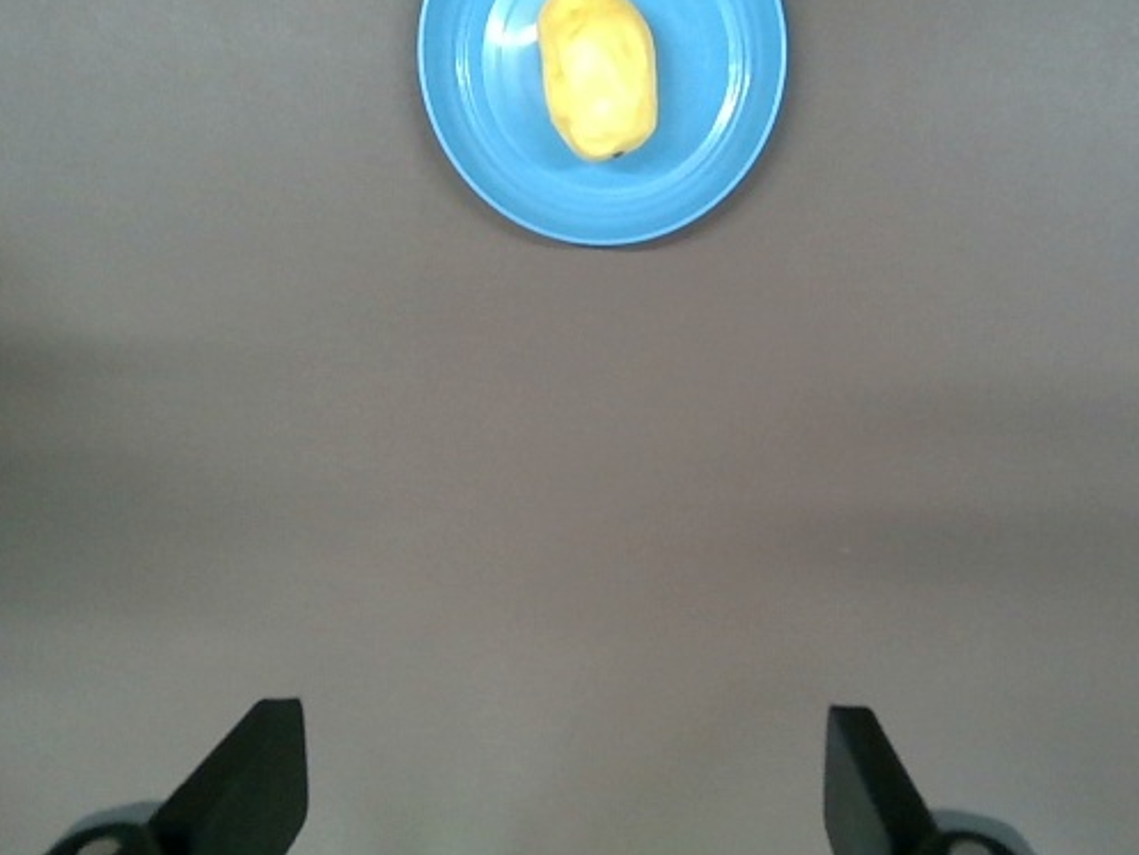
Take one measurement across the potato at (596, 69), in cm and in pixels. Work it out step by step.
Real span ≈ 5.7 cm
Opposite edges: (545, 75), (654, 64)
Span in the image = √((654 - 545)² + (75 - 64)²) = 110 px
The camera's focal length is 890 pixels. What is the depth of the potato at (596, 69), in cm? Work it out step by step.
Distance = focal length × real span / span in the image = 890 × 5.7 / 110 = 46.1 cm
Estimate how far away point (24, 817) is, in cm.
63.2
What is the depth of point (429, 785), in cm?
61.5
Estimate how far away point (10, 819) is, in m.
0.633
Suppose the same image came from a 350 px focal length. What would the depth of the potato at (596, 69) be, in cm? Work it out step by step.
Distance = focal length × real span / span in the image = 350 × 5.7 / 110 = 18.1 cm
